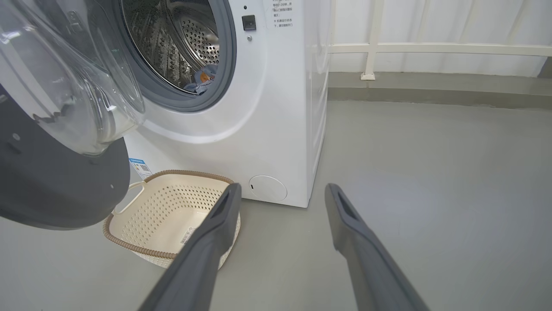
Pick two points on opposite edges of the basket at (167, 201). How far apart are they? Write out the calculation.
True size ≈ 22.2 cm
Endpoints: (130, 250), (191, 171)
Size in pixels = √((191 − 130)² + (250 − 171)²) = 100 px
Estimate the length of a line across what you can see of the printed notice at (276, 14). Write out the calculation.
True size ≈ 3.9 cm
Endpoints: (265, 14), (293, 14)
Size in pixels = 293 − 265 = 28 px
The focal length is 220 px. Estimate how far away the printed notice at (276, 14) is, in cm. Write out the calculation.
Depth = focal length × true size ÷ size in pixels = 220 × 3.9 ÷ 28 = 30.6 cm
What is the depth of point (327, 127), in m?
0.925
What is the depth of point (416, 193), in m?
0.592
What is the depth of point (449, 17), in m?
0.895
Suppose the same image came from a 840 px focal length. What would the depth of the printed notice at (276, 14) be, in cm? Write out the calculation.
Depth = focal length × true size ÷ size in pixels = 840 × 3.9 ÷ 28 = 117.0 cm
